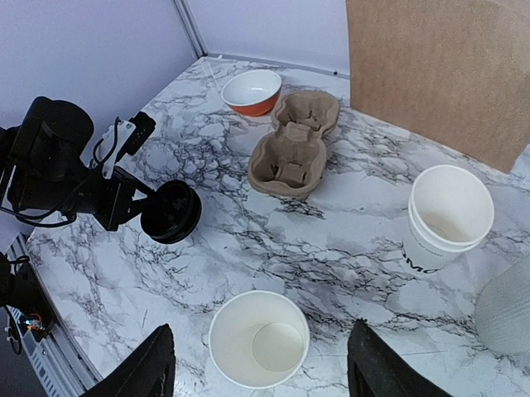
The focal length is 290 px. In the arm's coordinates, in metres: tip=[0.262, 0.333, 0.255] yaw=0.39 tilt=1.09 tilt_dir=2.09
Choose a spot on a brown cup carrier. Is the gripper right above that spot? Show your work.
Brown cup carrier: pixel (287, 159)
Spot straight below the gripper: (300, 357)
Offset right in the picture ≈ -0.007 m
Offset up in the picture ≈ 0.286 m
Picture right, in the arm's axes = (cos(yaw), sin(yaw)) = (cos(0.39), sin(0.39)) = (0.925, 0.380)
Picture up, in the arm's axes = (-sin(yaw), cos(yaw)) = (-0.380, 0.925)
Move = offset right × picture right + offset up × picture up = -0.007 × (0.925, 0.380) + 0.286 × (-0.380, 0.925) = (-0.115, 0.262) m
New position = tip + move = (0.262, 0.333) + (-0.115, 0.262) = (0.147, 0.595) m
Distance to move = √((-0.115)² + 0.262²) = 0.286 m
Lined up (within 0.02 m)? 0.286 ≥ 0.02, so no
